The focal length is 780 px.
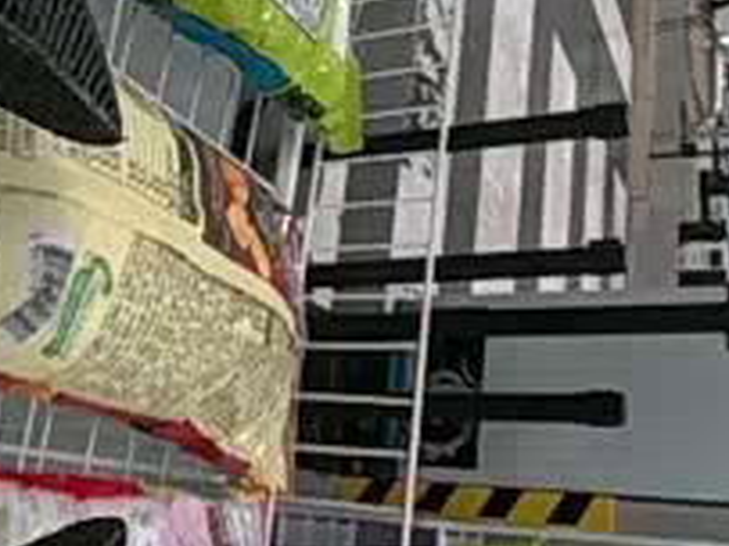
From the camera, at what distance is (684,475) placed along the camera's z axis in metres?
1.845

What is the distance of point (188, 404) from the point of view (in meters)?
0.310

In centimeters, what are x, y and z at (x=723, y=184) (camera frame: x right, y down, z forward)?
(413.6, -101.2, 872.3)

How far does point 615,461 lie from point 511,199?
2016 mm

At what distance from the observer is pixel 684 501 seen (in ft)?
5.995

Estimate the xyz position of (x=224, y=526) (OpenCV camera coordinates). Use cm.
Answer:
(-5.8, 10.6, 32.5)

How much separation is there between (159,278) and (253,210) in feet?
0.270

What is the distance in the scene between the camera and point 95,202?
0.245 meters

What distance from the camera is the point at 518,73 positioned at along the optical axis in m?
3.956

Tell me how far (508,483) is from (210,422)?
6.058 feet

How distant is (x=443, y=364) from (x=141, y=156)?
6.430 feet

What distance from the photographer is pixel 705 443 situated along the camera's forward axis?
6.053 feet

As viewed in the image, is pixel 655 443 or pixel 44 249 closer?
pixel 44 249

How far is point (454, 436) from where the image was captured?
2.161m

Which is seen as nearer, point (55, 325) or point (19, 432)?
point (55, 325)

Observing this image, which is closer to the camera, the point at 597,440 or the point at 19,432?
the point at 19,432

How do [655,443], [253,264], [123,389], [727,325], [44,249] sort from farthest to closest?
1. [655,443]
2. [727,325]
3. [253,264]
4. [123,389]
5. [44,249]

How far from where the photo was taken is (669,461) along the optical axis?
187.1 cm

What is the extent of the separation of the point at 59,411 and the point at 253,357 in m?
0.077

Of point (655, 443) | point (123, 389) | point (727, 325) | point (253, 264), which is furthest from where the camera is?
point (655, 443)

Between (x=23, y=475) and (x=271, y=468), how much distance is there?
13.4 cm

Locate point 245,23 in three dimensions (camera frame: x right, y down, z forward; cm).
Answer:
(-4.9, -10.5, 34.4)

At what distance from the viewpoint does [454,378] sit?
2.146 meters
